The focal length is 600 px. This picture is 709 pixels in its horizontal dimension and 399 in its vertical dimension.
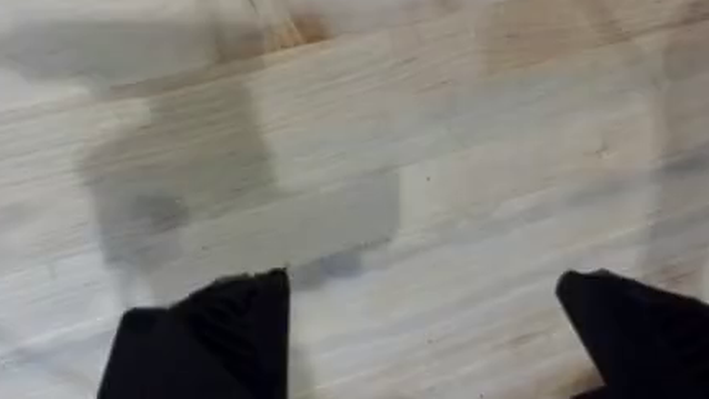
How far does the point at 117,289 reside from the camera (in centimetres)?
36.0

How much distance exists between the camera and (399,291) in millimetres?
433

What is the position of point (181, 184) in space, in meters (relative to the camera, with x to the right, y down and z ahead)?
(-0.108, -0.009, 0.365)

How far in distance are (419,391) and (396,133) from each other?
195mm

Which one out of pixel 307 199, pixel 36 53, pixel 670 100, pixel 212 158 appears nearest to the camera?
pixel 36 53

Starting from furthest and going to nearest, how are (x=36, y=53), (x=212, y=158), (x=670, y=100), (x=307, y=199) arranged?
(x=670, y=100), (x=307, y=199), (x=212, y=158), (x=36, y=53)

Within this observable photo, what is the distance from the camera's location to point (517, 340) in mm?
478

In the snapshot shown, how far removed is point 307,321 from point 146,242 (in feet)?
0.404

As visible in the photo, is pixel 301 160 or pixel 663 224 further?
pixel 663 224

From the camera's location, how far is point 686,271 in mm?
530

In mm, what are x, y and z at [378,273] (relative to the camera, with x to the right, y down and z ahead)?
(16, 53, 425)

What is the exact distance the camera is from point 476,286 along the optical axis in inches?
17.98

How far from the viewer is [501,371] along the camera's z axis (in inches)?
18.82

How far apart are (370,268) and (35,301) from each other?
22.0 cm

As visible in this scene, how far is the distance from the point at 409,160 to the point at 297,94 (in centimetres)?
9.1

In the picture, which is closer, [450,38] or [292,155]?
[292,155]

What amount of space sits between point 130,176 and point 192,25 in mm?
98

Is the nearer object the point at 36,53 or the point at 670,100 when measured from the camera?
the point at 36,53

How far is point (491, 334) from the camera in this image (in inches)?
18.45

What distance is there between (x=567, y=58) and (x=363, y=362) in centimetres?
26.2

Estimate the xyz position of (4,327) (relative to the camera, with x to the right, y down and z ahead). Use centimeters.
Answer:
(-21.2, 7.7, 33.8)

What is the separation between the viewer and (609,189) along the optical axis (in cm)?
48.6

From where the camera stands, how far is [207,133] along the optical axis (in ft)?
1.202
